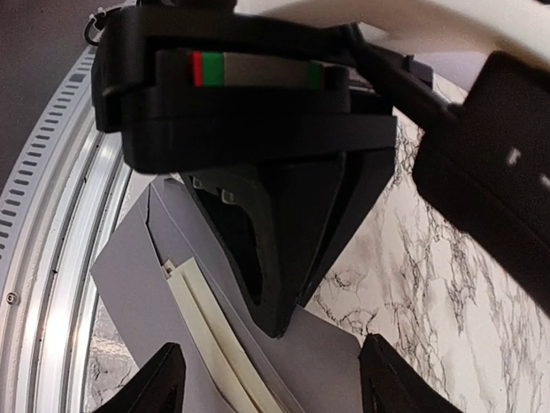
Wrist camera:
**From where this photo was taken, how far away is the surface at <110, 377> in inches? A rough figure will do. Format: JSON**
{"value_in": 7}

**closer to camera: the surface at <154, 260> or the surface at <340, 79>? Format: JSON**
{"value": "surface at <340, 79>"}

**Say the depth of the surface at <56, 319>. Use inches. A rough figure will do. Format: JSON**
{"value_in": 7}

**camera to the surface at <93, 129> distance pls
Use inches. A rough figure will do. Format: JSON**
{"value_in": 11}

